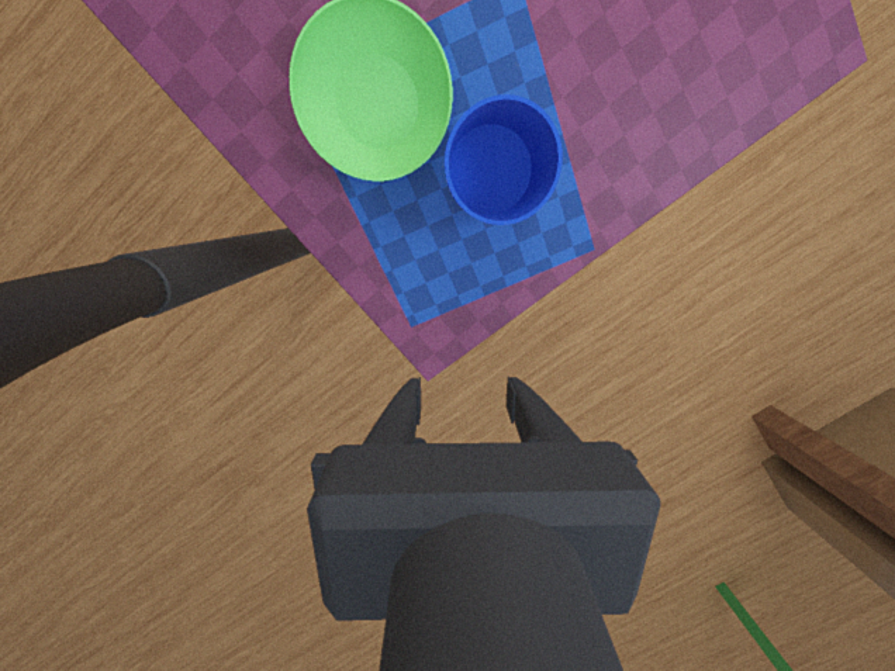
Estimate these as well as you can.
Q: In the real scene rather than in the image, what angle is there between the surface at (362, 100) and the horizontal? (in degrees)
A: 0 deg
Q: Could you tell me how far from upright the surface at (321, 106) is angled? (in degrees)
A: 52 deg
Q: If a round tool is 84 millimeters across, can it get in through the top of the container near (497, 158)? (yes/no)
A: yes
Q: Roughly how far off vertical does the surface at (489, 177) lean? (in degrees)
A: 90 deg
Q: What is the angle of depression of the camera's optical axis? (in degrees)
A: 70 deg
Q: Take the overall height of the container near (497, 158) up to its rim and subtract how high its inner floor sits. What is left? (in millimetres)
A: 96 millimeters
